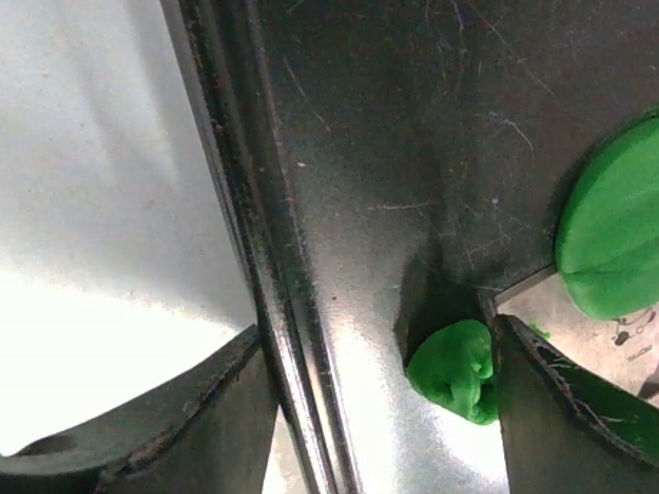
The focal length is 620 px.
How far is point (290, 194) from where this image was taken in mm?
132

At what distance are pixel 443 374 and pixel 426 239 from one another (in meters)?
0.037

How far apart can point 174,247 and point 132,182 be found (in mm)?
17

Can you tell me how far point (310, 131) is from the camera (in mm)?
127

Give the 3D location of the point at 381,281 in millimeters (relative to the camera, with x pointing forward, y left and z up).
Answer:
(155, -14, -9)

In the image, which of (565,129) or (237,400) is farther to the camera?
(565,129)

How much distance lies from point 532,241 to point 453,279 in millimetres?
25

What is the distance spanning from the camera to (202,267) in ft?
0.451

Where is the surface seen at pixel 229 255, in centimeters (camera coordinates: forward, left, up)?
(13.8, 2.1, -0.2)

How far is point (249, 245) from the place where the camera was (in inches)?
5.21

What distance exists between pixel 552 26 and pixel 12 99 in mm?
108

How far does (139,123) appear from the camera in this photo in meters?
0.117

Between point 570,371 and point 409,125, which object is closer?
point 570,371

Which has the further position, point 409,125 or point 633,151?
point 633,151

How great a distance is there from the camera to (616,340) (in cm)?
20.0

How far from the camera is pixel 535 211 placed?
160 millimetres

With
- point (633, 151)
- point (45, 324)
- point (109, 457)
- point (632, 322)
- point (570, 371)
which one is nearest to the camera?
point (109, 457)

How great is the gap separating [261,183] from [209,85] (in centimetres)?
2.2

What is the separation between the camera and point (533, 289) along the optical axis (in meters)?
0.176

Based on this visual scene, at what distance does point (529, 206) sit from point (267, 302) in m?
0.073

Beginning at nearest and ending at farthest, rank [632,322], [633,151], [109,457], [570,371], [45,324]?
1. [109,457]
2. [570,371]
3. [45,324]
4. [633,151]
5. [632,322]

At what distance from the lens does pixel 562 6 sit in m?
0.131

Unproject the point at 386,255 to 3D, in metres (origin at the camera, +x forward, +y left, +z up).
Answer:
(0.151, -0.014, -0.002)
